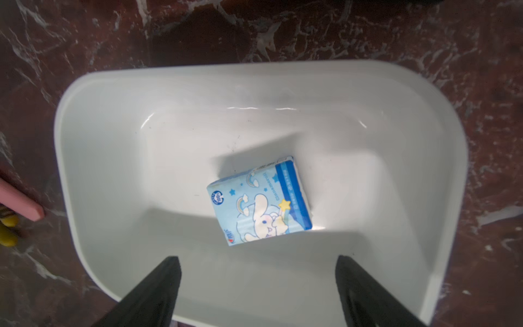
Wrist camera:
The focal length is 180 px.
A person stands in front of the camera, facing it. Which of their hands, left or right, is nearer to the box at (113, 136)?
right
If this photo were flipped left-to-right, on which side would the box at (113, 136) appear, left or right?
right
